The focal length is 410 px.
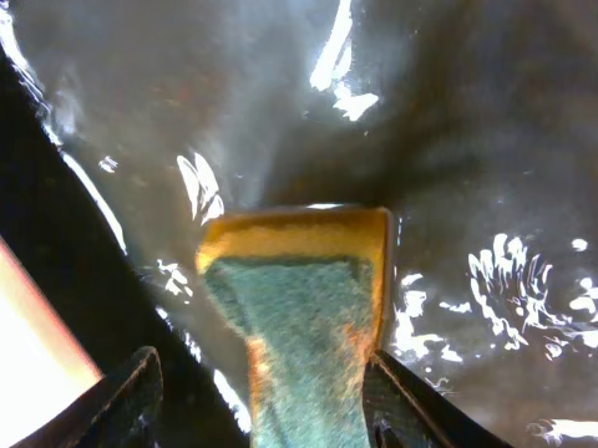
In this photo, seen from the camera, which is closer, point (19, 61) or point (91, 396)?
point (91, 396)

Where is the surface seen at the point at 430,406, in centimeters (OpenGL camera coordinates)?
(2.1, -3.0, -6.8)

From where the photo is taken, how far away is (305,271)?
0.334 feet

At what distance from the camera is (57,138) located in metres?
0.130

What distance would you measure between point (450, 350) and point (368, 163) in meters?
0.069

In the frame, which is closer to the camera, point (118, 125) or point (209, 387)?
point (118, 125)

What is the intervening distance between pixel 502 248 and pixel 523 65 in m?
0.049

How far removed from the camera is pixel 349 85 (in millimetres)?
108

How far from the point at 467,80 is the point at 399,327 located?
79 mm

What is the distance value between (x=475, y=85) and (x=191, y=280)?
10.8 cm

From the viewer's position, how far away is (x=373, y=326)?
4.20 inches

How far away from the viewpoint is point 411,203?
119mm

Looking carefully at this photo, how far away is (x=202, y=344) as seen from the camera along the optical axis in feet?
0.521

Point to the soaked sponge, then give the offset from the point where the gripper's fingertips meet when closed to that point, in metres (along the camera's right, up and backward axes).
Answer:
(295, 293), offset (0.008, 0.017, -0.010)

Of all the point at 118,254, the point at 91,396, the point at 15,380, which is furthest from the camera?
the point at 15,380

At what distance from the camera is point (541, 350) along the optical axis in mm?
131

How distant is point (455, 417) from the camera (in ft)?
0.213

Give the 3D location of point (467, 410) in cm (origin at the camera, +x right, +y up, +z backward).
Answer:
(5.9, -6.5, -14.7)
